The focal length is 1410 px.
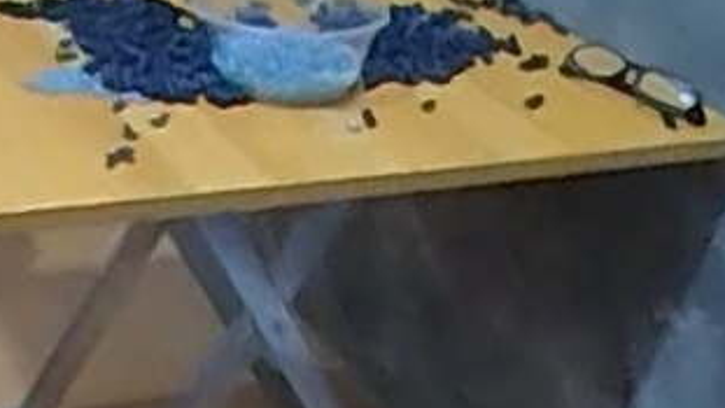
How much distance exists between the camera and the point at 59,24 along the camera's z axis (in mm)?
1112

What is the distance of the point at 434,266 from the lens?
55.88 inches

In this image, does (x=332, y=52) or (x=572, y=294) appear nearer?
(x=332, y=52)

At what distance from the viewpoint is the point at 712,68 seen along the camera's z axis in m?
1.064

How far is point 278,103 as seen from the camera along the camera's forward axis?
100.3cm

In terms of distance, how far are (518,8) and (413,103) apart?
0.995 feet

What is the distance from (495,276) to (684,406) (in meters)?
0.294

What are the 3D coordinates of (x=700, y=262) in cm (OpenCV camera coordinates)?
(26.5, 4.6, 110.0)

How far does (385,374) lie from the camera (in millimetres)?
1506

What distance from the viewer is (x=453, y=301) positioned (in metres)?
1.429

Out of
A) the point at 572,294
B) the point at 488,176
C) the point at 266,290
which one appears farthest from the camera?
the point at 572,294

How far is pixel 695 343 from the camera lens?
1.127 meters

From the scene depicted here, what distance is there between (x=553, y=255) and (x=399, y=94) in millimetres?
387

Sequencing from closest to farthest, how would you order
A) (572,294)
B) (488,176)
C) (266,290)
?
(488,176) < (266,290) < (572,294)

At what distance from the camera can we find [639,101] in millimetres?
1077

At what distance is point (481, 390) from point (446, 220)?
18.6cm

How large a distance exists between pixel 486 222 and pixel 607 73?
12.38 inches

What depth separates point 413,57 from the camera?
1093 millimetres

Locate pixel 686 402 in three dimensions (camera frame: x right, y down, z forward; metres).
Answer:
(0.267, 0.163, 1.148)

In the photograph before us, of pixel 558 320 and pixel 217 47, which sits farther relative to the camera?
pixel 558 320

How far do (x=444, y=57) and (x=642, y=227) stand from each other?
0.975 feet

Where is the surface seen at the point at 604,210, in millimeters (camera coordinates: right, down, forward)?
(226, 7, 1307)

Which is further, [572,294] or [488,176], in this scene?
[572,294]
